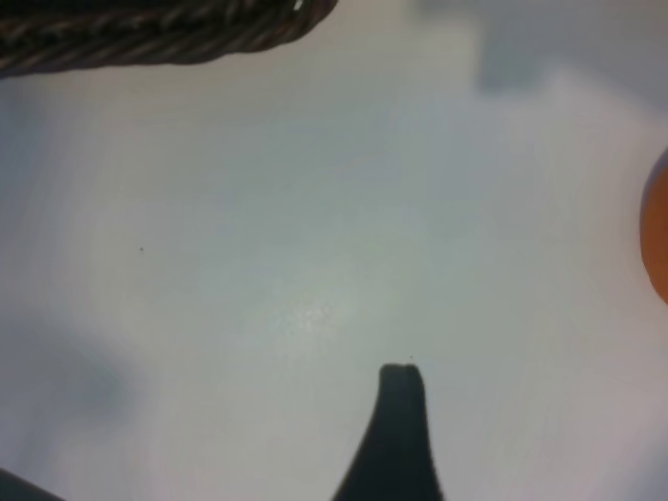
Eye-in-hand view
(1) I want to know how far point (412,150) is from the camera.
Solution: About 17.4 centimetres.
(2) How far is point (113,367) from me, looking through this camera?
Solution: About 19.2 centimetres.
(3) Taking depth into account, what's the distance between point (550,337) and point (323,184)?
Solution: About 9.1 centimetres.
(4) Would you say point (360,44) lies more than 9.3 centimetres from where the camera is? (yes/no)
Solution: Yes.
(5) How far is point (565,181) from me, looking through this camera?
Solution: About 17.1 centimetres.
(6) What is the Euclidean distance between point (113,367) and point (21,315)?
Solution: About 3.7 centimetres.
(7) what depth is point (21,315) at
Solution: About 19.2 centimetres.
